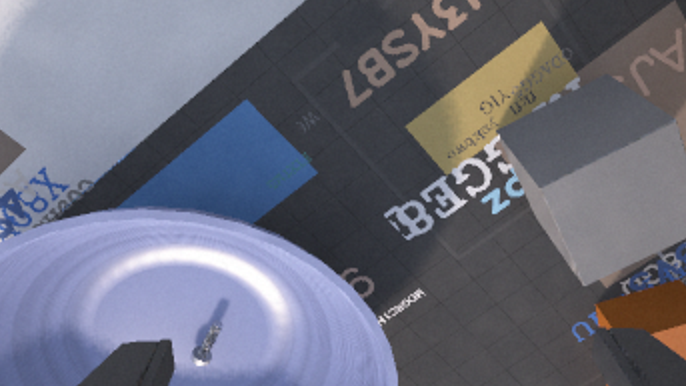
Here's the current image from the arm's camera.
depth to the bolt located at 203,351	0.232 metres
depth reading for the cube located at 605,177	0.172 metres
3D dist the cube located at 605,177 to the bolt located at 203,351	0.154 metres
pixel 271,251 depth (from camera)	0.205 metres
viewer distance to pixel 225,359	0.242 metres
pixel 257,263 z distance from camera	0.218 metres
